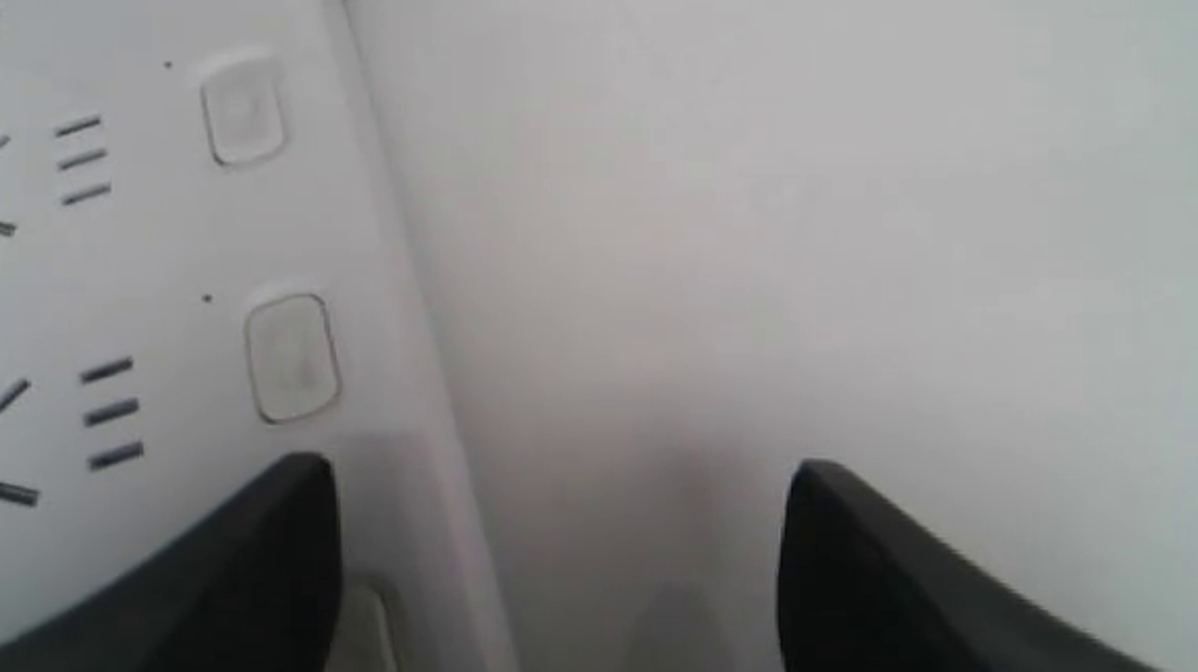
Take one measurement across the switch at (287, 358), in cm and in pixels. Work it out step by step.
Real size ~ 1.1 cm
Edge pixels: (250, 366), (332, 350)
Size in pixels = sqrt((332 - 250)**2 + (366 - 350)**2) = 84 px
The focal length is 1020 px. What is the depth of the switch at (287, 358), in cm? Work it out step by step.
Depth = focal length * real size / size in pixels = 1020 * 1.1 / 84 = 13.4 cm
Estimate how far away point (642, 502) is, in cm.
15.3
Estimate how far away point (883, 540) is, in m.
0.096
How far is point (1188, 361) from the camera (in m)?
0.150
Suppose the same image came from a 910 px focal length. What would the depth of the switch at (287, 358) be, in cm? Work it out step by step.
Depth = focal length * real size / size in pixels = 910 * 1.1 / 84 = 11.9 cm
